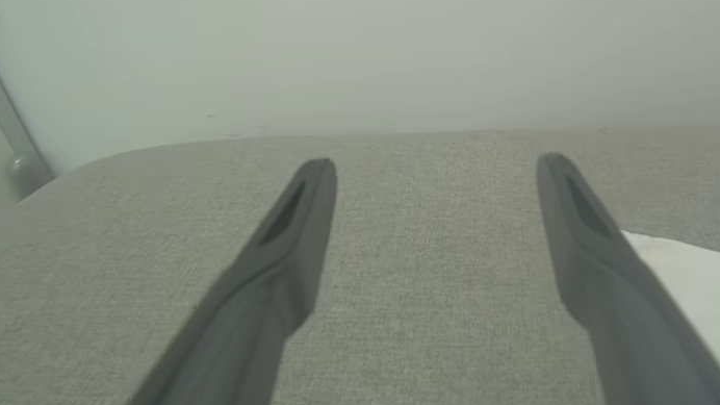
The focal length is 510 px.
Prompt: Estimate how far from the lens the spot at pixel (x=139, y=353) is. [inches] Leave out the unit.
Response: 10.6

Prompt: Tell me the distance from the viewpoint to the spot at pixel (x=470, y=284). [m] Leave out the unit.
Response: 0.255

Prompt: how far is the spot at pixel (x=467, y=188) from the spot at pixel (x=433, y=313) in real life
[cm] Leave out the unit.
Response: 10.7

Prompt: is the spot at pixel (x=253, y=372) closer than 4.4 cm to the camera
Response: No

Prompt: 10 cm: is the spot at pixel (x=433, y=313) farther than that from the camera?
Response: Yes

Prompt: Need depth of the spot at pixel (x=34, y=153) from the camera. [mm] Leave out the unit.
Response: 778

